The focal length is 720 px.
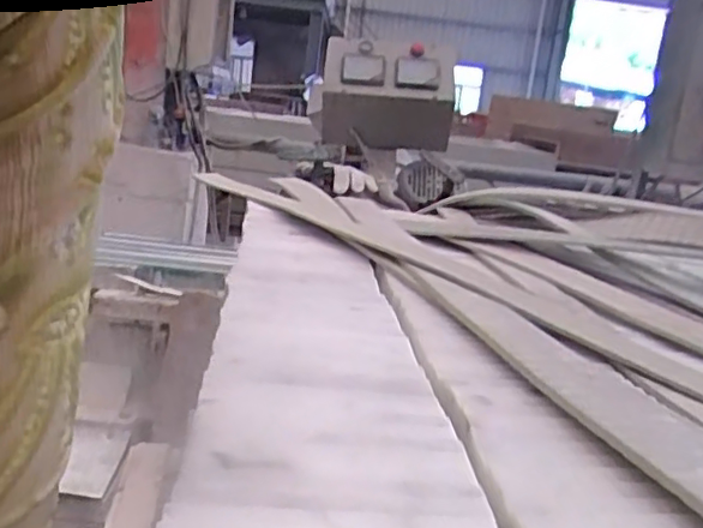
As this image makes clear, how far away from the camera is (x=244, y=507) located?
0.214 m

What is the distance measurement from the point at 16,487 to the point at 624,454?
20.0 centimetres

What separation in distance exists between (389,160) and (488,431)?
3.755ft

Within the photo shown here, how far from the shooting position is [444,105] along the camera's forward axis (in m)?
1.332

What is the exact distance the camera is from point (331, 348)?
14.32 inches

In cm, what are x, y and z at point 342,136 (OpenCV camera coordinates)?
(-1.7, -24.7, 138.0)

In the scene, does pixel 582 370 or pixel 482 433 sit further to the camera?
pixel 582 370

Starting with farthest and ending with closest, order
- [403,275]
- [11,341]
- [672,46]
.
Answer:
1. [672,46]
2. [403,275]
3. [11,341]

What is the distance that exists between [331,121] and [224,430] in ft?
3.734

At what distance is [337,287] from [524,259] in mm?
205

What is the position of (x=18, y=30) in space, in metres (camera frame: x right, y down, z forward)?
(-0.084, -0.059, 0.180)

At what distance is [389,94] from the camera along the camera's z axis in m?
1.333

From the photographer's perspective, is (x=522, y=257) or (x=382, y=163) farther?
(x=382, y=163)

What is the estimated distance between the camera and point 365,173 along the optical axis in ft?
4.295

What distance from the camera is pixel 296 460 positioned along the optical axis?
24.5 cm

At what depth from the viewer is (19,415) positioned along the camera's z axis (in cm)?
19.3

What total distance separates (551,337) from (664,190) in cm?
221.0

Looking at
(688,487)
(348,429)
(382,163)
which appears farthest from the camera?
(382,163)

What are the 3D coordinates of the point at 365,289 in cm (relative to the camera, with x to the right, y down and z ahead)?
(0.9, 1.7, 48.3)

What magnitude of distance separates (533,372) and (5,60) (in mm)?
247

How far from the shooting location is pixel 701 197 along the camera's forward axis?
7.194 feet

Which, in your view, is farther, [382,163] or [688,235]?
[382,163]

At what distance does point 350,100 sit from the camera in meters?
1.321
